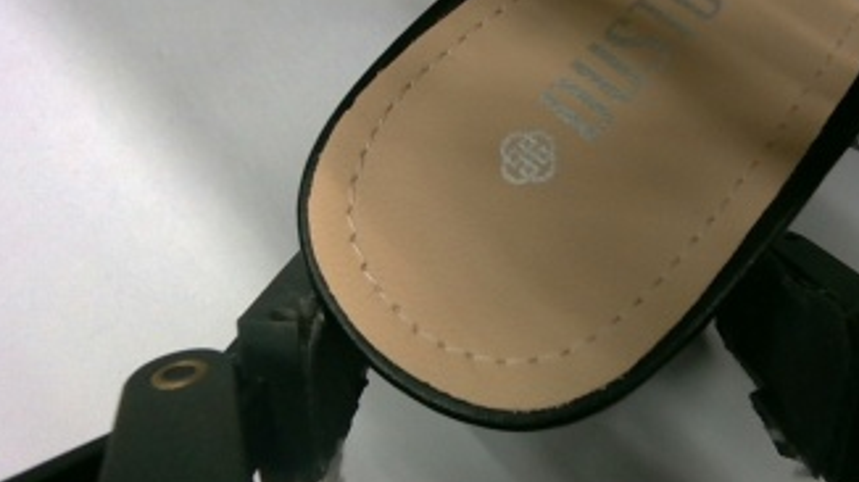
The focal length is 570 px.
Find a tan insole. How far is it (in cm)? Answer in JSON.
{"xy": [565, 151], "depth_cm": 7.4}
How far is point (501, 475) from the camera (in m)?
0.115
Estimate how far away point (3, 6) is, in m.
0.149
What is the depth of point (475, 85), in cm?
7.7
